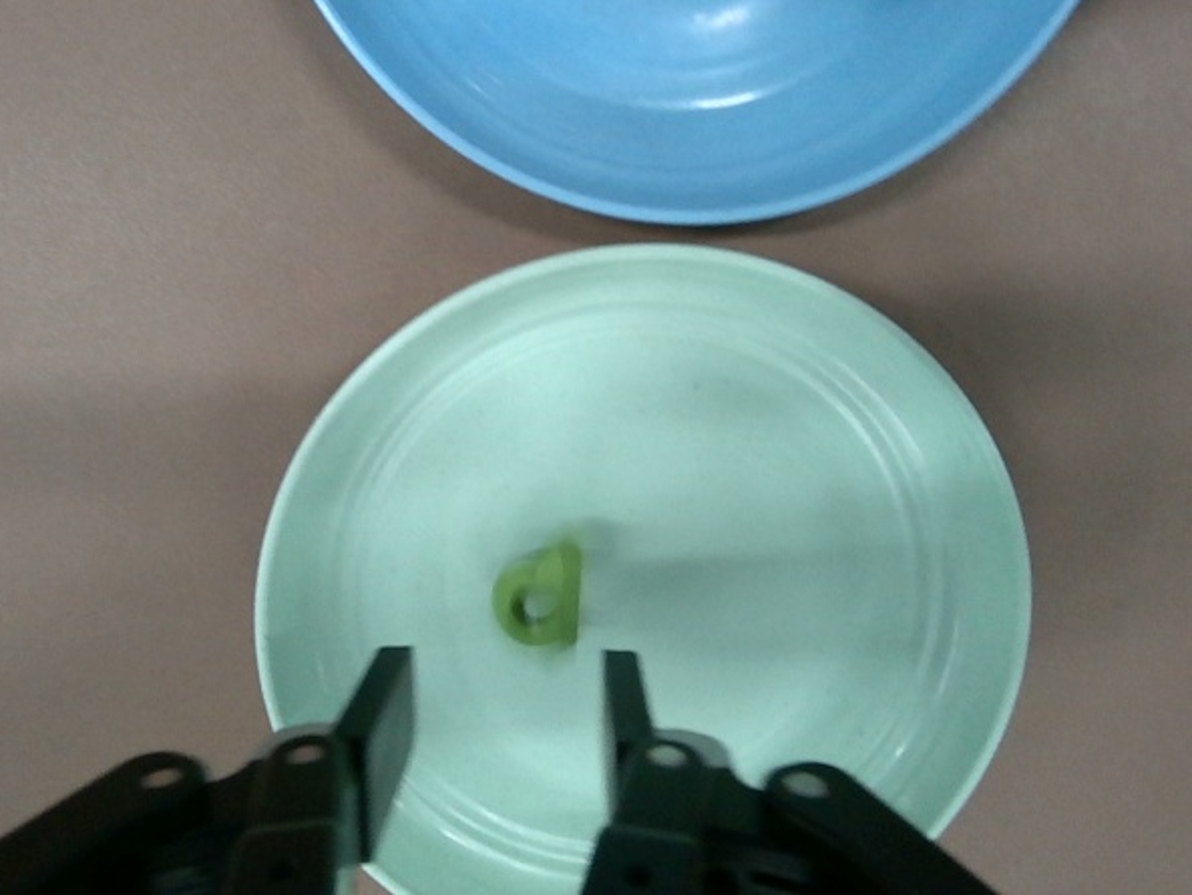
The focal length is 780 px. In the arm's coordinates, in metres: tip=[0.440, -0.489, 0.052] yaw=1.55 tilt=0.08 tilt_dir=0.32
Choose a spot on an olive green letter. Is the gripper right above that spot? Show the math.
Olive green letter: pixel (543, 598)
Going straight down, the gripper lands at: (511, 635)
Error right in the image ≈ 0.008 m
Error up in the image ≈ 0.008 m
Image right, in the arm's axes = (cos(yaw), sin(yaw)) = (cos(1.55), sin(1.55)) = (0.021, 1.000)
Image up, in the arm's axes = (-sin(yaw), cos(yaw)) = (-1.000, 0.021)
Move = error right × image right + error up × image up = 0.008 × (0.021, 1.000) + 0.008 × (-1.000, 0.021) = (-0.008, 0.008) m
Target = tip + move = (0.440, -0.489) + (-0.008, 0.008) = (0.432, -0.481) m
Distance to move = √((-0.008)² + 0.008²) = 0.011 m
Lined up (within 0.02 m)? 0.011 < 0.02, so yes
